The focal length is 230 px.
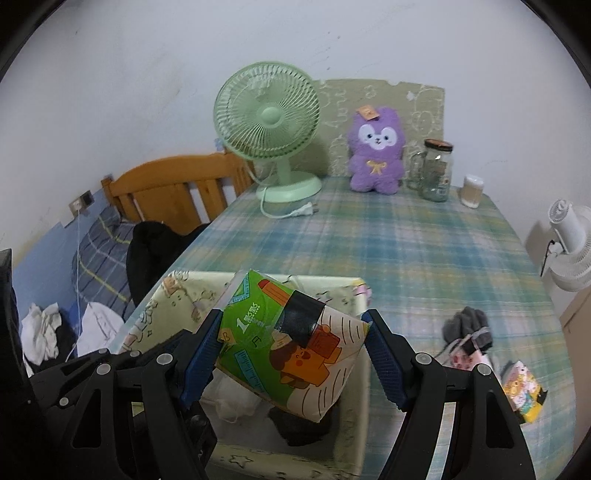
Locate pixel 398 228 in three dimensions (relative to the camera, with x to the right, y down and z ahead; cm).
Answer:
(19.5, -4.7, 39.3)

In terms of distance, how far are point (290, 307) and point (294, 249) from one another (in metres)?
0.28

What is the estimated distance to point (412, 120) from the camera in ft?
1.49

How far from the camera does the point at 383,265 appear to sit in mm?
324

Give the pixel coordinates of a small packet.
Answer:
(525, 391)

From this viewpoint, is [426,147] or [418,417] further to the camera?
[426,147]

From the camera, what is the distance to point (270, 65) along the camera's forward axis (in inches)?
12.32

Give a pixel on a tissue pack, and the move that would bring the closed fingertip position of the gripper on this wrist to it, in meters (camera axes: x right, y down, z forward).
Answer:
(288,343), offset (-0.003, 0.004, -0.031)

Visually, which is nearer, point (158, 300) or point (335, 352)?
point (335, 352)

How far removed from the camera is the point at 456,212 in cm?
41.4

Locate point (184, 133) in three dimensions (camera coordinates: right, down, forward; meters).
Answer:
(-0.380, -0.420, 0.646)

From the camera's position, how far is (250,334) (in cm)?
10.2

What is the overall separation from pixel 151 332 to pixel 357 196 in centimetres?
48.1

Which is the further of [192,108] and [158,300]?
[192,108]

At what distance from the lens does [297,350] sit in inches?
3.78

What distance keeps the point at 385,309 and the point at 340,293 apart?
0.12 m

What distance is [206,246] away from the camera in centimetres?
42.7

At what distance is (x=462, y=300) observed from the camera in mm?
247

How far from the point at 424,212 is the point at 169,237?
2.762 feet
